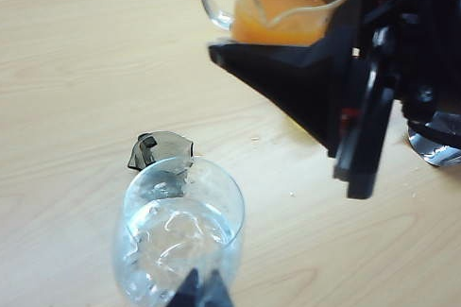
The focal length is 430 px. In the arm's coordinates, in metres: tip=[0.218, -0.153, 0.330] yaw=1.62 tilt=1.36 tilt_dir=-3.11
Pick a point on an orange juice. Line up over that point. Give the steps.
Orange juice: pixel (279, 15)
Going straight down, the gripper lands: below the image
Error right in the image ≈ 0.024 m
Error up in the image ≈ 0.140 m
Image right, in the arm's axes = (cos(yaw), sin(yaw)) = (cos(1.62), sin(1.62)) = (-0.049, 0.999)
Image up, in the arm's axes = (-sin(yaw), cos(yaw)) = (-0.999, -0.049)
Move = error right × image right + error up × image up = 0.024 × (-0.049, 0.999) + 0.140 × (-0.999, -0.049) = (-0.141, 0.017) m
New position = tip + move = (0.218, -0.153) + (-0.141, 0.017) = (0.077, -0.136) m
Distance to move = √((-0.141)² + 0.017²) = 0.142 m
Lined up before moving (within 0.02 m)? 0.142 ≥ 0.02, so no
